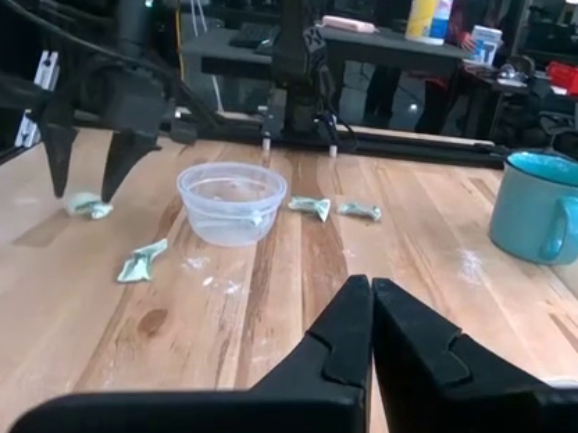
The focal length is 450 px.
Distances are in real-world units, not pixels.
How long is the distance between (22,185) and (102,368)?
311 millimetres

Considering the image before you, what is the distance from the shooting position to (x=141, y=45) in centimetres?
41.2

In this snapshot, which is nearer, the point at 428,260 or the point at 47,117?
the point at 47,117

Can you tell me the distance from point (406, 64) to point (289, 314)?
1.028 m

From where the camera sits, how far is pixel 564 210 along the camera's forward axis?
415 millimetres

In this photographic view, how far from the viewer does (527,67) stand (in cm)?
251.3

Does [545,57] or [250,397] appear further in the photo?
[545,57]

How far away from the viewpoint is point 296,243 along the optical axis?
0.461 meters

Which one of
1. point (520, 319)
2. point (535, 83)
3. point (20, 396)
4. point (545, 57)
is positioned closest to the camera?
point (20, 396)

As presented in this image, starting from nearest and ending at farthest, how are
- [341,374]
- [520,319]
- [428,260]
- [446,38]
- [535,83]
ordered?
[341,374]
[520,319]
[428,260]
[446,38]
[535,83]

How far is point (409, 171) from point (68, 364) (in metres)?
0.538

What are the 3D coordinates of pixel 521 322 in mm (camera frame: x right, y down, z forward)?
(201, 92, 371)

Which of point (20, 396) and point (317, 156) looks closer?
point (20, 396)

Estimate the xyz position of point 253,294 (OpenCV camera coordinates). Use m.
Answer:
(-0.028, 0.065, 0.380)

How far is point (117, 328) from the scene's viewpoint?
333 mm

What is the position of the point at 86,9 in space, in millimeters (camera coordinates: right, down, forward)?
(-164, -170, 384)

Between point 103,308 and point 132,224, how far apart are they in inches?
5.26

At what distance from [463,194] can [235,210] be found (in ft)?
1.167

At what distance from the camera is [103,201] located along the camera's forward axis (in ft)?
1.576

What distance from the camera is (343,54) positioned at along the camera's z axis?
1.234 metres

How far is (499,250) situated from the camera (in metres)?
0.486

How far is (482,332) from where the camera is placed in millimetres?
356

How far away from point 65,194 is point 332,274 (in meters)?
0.306
